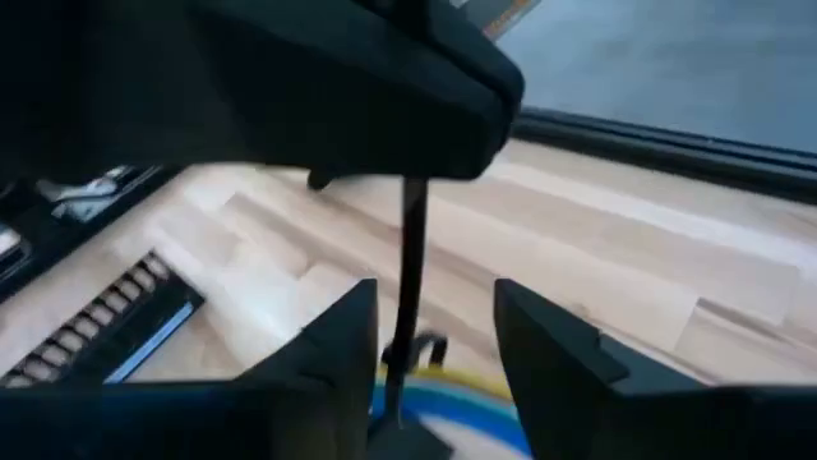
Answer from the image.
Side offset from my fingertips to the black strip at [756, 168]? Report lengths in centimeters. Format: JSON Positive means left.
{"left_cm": -22.2}

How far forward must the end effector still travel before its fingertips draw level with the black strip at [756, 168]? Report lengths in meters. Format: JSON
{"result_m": 0.177}

